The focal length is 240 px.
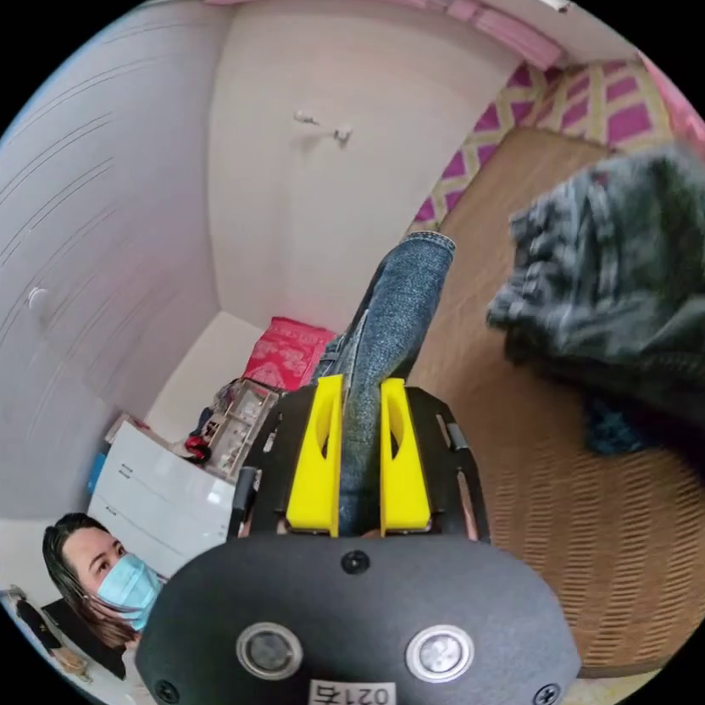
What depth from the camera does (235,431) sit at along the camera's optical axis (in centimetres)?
249.1

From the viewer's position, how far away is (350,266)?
2.04 m

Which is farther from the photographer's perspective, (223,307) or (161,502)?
(223,307)

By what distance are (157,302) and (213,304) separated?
3.456 feet

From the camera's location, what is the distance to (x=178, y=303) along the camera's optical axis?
7.410ft

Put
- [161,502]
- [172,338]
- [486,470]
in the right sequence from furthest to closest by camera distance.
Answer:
[172,338] > [161,502] > [486,470]

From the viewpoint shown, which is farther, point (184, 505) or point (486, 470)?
point (184, 505)

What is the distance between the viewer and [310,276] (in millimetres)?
2274

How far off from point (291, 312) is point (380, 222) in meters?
1.54

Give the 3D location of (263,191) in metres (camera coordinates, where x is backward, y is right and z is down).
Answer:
(-1.679, -0.726, -1.330)

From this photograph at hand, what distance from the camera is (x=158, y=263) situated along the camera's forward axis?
1.69 m

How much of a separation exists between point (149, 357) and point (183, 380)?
25.71 inches

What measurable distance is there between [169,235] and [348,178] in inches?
62.82

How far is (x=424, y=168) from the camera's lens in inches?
48.54

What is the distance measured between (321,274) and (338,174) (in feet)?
3.05

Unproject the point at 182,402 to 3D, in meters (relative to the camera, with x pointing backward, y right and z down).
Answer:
(-2.519, -2.105, 0.567)

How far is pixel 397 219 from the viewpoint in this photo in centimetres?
157.4

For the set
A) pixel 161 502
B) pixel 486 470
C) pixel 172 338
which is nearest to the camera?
pixel 486 470

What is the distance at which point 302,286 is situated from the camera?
240.7 centimetres

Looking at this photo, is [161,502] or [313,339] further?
[313,339]

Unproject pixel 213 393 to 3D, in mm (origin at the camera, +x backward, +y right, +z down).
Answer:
(-2684, -1730, 471)

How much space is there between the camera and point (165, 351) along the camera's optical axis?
2.35 m

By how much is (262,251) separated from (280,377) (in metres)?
1.33
